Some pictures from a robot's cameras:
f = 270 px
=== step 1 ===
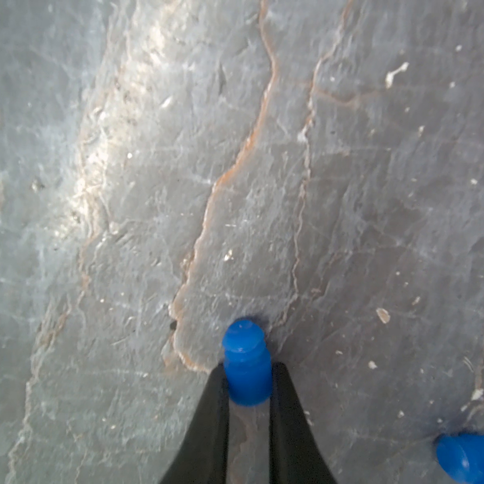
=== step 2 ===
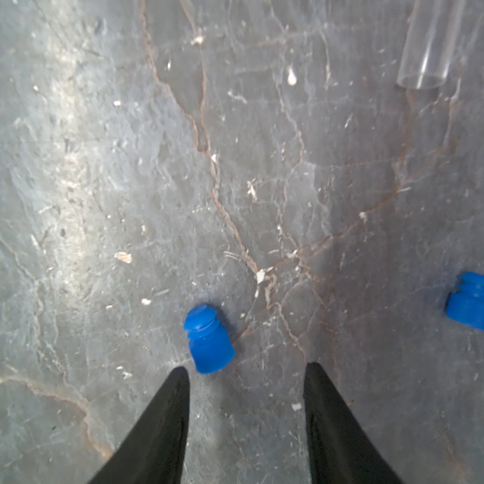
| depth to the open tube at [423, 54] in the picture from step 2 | 3.9 inches |
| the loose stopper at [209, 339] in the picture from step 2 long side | 1.0 inches |
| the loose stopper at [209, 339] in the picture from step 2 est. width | 0.7 inches |
